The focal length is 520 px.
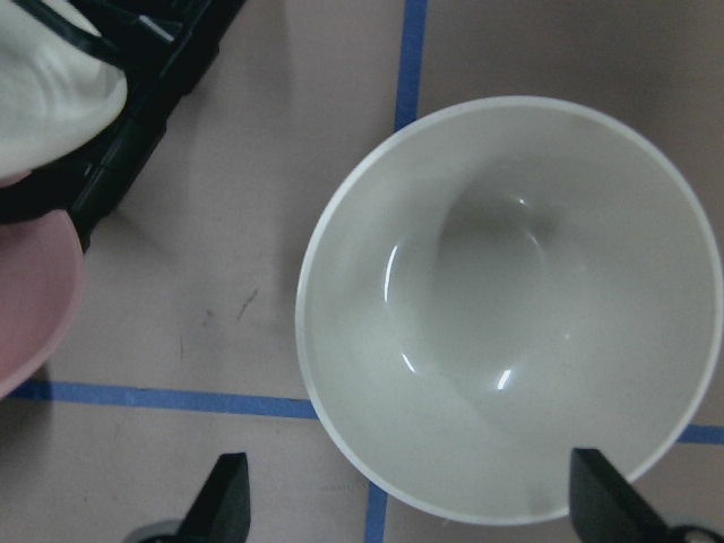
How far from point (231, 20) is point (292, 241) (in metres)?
0.101

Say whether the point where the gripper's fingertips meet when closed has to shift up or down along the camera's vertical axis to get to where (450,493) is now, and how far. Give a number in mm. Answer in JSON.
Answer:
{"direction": "down", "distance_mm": 28}

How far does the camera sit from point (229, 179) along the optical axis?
0.242m

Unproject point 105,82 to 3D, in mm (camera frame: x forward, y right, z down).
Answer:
(184, -91, -67)

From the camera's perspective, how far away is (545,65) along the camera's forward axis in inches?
9.37

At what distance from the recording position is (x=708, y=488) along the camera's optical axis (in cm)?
27.5

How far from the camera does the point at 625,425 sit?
0.209 meters

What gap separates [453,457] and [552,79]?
0.570ft

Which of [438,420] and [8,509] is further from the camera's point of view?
[8,509]

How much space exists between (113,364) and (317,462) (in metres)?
0.111

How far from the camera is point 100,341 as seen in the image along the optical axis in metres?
0.253

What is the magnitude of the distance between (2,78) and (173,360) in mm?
136

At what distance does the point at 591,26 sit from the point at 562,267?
0.361ft

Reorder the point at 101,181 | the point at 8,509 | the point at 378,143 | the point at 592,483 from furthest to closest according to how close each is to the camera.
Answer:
the point at 8,509 > the point at 378,143 > the point at 101,181 > the point at 592,483

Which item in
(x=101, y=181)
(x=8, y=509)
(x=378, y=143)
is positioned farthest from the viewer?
(x=8, y=509)

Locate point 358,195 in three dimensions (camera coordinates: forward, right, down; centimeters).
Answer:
(18.4, -0.2, -2.8)

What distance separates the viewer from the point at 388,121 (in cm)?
24.0

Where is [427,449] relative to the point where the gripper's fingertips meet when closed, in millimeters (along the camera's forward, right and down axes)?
(59, 14, 16)

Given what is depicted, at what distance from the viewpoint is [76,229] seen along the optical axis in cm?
22.3

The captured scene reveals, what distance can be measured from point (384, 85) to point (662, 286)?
145 mm

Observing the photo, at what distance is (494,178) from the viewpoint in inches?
9.28

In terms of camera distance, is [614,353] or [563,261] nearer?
[614,353]

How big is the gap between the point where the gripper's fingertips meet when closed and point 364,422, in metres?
0.052

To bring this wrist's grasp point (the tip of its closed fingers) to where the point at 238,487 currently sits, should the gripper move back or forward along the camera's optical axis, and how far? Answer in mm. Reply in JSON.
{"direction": "back", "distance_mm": 26}

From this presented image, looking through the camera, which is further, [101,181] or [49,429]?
[49,429]

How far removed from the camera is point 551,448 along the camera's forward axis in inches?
8.74

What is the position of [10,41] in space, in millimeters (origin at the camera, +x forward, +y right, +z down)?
(190, -129, -85)
